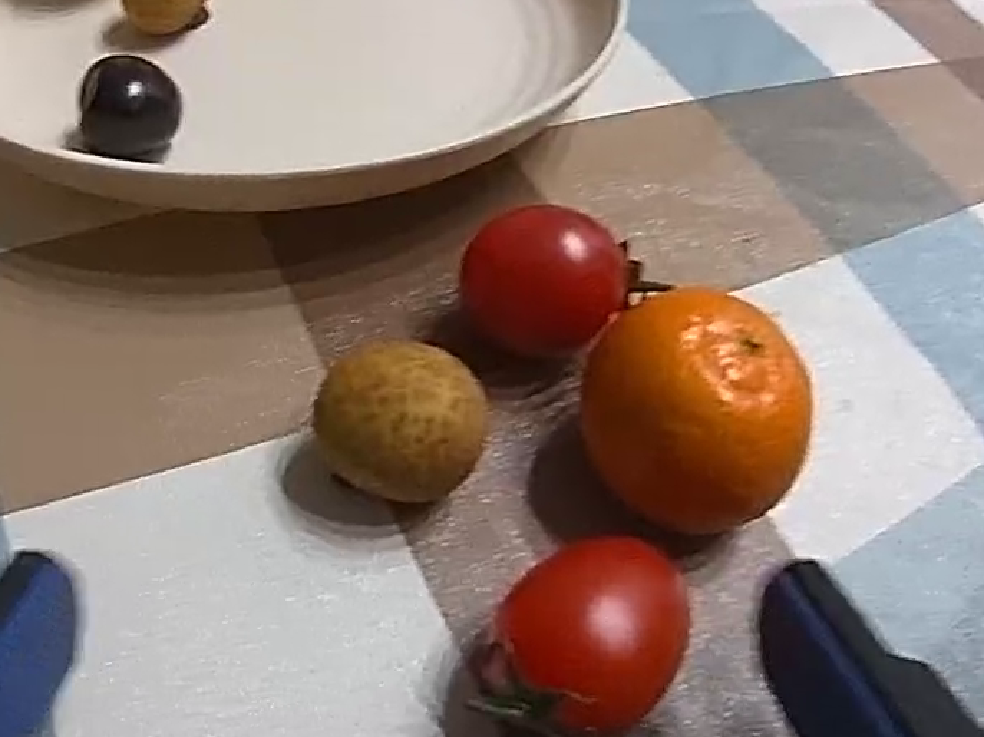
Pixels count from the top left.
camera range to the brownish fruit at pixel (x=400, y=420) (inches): 5
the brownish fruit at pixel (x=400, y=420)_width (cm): 3
